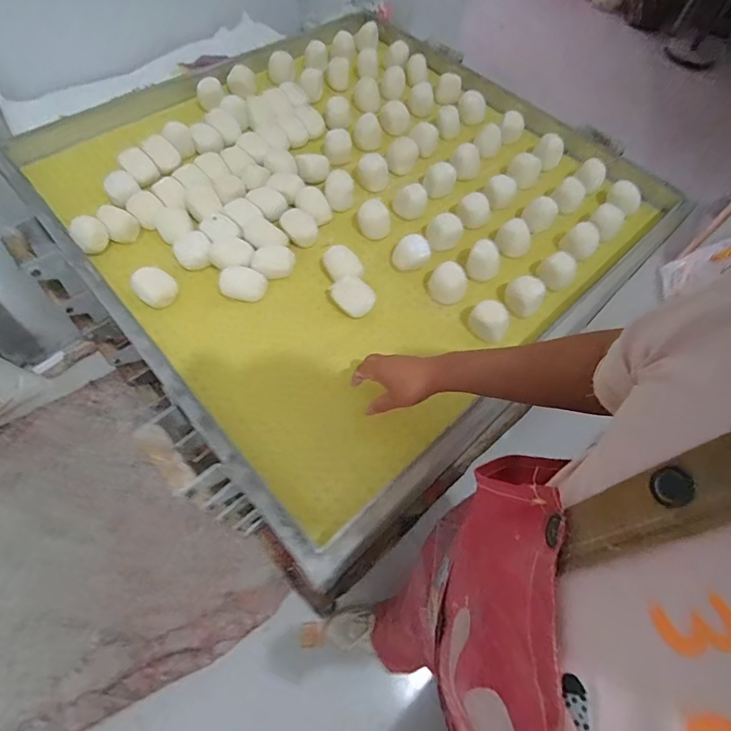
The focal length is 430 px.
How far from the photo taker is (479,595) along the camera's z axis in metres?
0.31

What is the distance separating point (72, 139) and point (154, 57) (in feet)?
2.58

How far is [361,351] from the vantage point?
0.71 metres

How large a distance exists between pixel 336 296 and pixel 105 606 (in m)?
1.14

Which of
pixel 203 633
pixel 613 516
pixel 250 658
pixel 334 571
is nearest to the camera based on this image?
pixel 613 516

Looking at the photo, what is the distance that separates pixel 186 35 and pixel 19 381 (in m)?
1.37

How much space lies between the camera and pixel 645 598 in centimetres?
21.0

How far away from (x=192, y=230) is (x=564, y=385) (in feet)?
2.20

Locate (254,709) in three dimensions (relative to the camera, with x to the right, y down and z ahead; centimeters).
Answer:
(-32.7, 100.8, 132.5)

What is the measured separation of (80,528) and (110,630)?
0.988 feet

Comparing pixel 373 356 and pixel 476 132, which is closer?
pixel 373 356

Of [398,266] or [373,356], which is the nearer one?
[373,356]

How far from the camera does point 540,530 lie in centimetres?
27.0

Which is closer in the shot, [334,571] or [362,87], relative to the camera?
[334,571]

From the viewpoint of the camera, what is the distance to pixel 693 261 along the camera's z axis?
1629 millimetres

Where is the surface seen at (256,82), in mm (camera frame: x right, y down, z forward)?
(-264, -690, 1017)

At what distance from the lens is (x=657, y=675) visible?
0.20 metres

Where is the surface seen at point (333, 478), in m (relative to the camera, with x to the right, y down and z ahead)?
(-0.045, 0.158, 0.621)

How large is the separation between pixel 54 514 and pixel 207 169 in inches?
45.19

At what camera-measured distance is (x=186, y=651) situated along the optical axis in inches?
46.74

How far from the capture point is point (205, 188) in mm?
816

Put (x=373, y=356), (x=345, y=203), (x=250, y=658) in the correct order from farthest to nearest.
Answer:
1. (x=250, y=658)
2. (x=345, y=203)
3. (x=373, y=356)

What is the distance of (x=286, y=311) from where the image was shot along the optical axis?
29.61 inches
